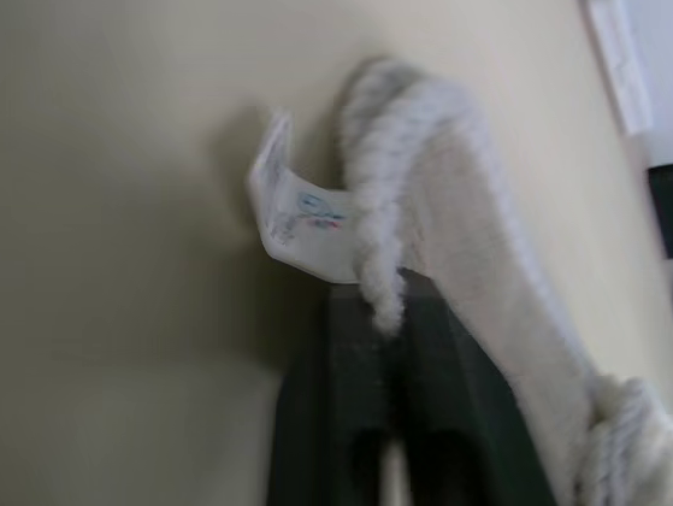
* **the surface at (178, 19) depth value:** 8.0 cm
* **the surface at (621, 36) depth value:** 43.7 cm
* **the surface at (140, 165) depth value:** 7.4 cm
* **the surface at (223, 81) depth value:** 8.7 cm
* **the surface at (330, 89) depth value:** 10.6 cm
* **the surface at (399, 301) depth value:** 7.4 cm
